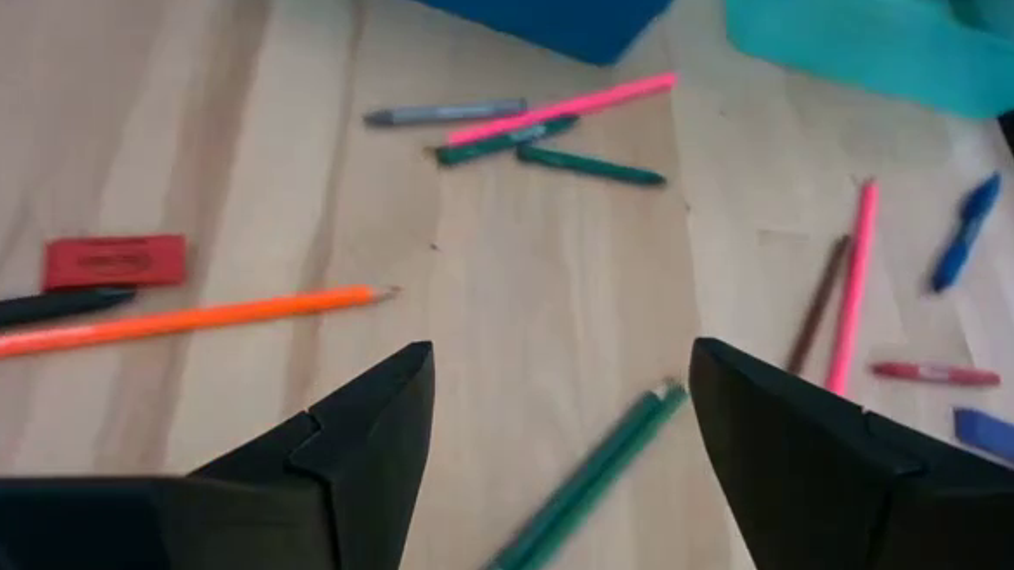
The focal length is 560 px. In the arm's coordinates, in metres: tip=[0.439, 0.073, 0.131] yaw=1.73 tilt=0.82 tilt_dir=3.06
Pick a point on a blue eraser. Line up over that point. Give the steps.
Blue eraser: at (987, 433)
Spot straight below the gripper: (450, 449)
Offset right in the image ≈ 0.301 m
Offset up in the image ≈ 0.016 m
Image right, in the arm's axes = (cos(yaw), sin(yaw)) = (cos(1.73), sin(1.73)) = (-0.159, 0.987)
Image up, in the arm's axes = (-sin(yaw), cos(yaw)) = (-0.987, -0.159)
Move = offset right × image right + offset up × image up = 0.301 × (-0.159, 0.987) + 0.016 × (-0.987, -0.159) = (-0.064, 0.295) m
Goal = tip + move = (0.439, 0.073) + (-0.064, 0.295) = (0.375, 0.368) m
Length of the move = √((-0.064)² + 0.295²) = 0.302 m
Lined up before moving (within 0.02 m)? 0.302 ≥ 0.02, so no
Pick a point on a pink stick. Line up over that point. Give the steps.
Pink stick: at (637, 89)
Spot straight below the gripper: (450, 449)
Offset right in the image ≈ 0.104 m
Offset up in the image ≈ 0.211 m
Image right, in the arm's axes = (cos(yaw), sin(yaw)) = (cos(1.73), sin(1.73)) = (-0.159, 0.987)
Image up, in the arm's axes = (-sin(yaw), cos(yaw)) = (-0.987, -0.159)
Move = offset right × image right + offset up × image up = 0.104 × (-0.159, 0.987) + 0.211 × (-0.987, -0.159) = (-0.225, 0.069) m
Goal = tip + move = (0.439, 0.073) + (-0.225, 0.069) = (0.214, 0.142) m
Length of the move = √((-0.225)² + 0.069²) = 0.235 m
Lined up before moving (within 0.02 m)? 0.235 ≥ 0.02, so no
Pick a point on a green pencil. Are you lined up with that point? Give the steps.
Green pencil: at (560, 160)
Spot straight below the gripper: (450, 449)
Offset right in the image ≈ 0.052 m
Offset up in the image ≈ 0.149 m
Image right, in the arm's axes = (cos(yaw), sin(yaw)) = (cos(1.73), sin(1.73)) = (-0.159, 0.987)
Image up, in the arm's axes = (-sin(yaw), cos(yaw)) = (-0.987, -0.159)
Move = offset right × image right + offset up × image up = 0.052 × (-0.159, 0.987) + 0.149 × (-0.987, -0.159) = (-0.155, 0.028) m
Goal = tip + move = (0.439, 0.073) + (-0.155, 0.028) = (0.284, 0.101) m
Length of the move = √((-0.155)² + 0.028²) = 0.158 m
Lined up (within 0.02 m)? 0.158 ≥ 0.02, so no
